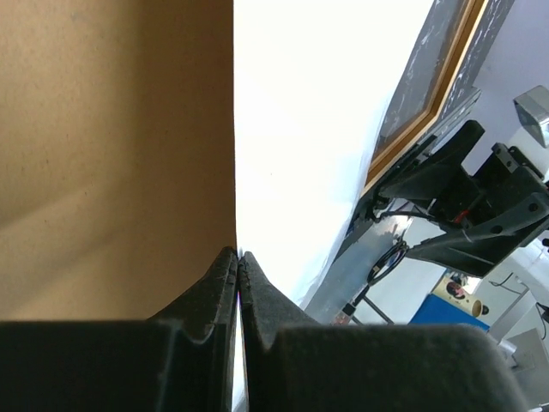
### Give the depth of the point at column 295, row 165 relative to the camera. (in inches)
Its depth is about 10.0 in.

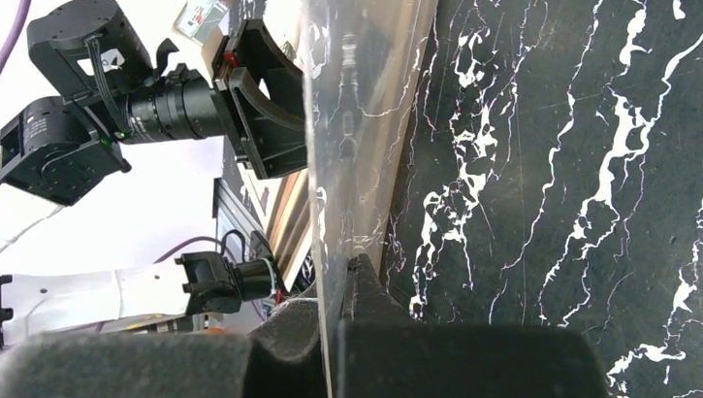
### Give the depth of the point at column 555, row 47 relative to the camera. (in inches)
Its depth is about 10.6 in.

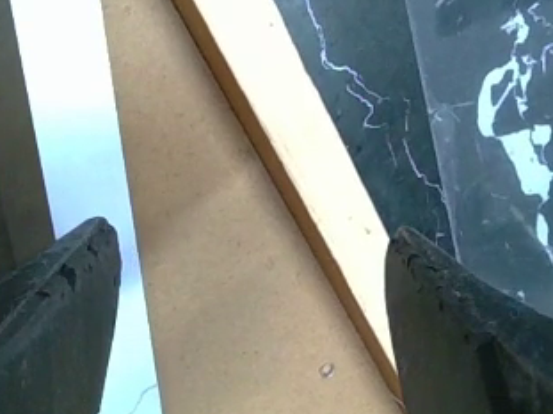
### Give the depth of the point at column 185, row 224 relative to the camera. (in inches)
Its depth is about 7.0 in.

